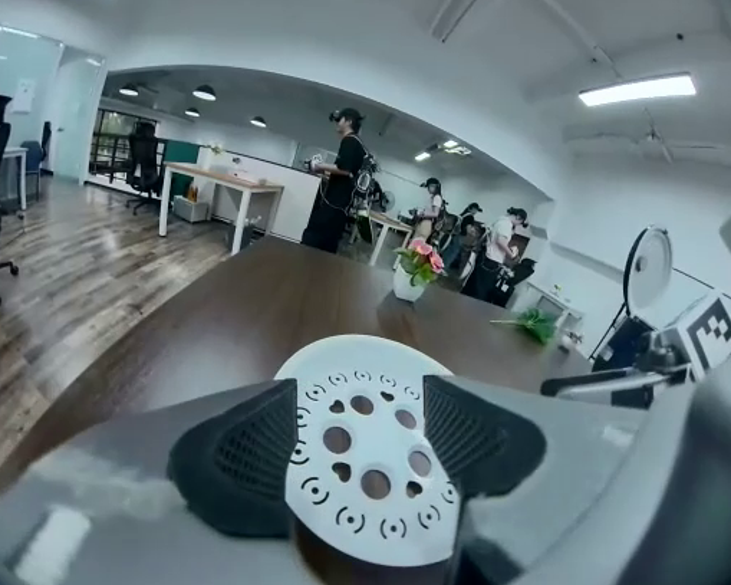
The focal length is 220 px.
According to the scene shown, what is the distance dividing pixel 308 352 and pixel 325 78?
10.340 feet

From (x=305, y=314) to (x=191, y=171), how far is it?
2.144m

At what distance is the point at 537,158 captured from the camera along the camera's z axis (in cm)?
236.2

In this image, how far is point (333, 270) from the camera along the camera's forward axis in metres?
0.531

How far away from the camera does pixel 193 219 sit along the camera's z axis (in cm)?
218.8

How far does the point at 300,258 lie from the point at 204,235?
2370mm

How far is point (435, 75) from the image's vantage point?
1.892 metres

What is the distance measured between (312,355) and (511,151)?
3612 millimetres

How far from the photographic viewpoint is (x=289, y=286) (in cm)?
39.1

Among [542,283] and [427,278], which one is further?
[542,283]

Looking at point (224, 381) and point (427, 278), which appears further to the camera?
point (427, 278)

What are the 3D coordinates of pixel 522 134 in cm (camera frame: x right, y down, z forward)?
(225.5, -218.3, 221.5)

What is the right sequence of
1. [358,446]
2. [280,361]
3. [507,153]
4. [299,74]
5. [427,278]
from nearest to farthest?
[358,446]
[280,361]
[427,278]
[299,74]
[507,153]

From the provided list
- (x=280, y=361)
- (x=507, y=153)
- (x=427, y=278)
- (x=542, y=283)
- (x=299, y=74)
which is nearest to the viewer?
(x=280, y=361)

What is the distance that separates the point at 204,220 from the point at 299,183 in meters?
1.461

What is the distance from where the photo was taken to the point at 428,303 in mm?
556

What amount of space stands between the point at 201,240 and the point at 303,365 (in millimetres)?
2514

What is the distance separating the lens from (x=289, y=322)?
0.305 metres

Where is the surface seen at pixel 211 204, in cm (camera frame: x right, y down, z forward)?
(-205.7, -113.7, 236.9)

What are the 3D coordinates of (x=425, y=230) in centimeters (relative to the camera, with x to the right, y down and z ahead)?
(87.7, -88.4, 298.5)

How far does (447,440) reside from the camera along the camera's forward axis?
7.5 cm

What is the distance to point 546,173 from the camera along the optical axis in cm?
244.9
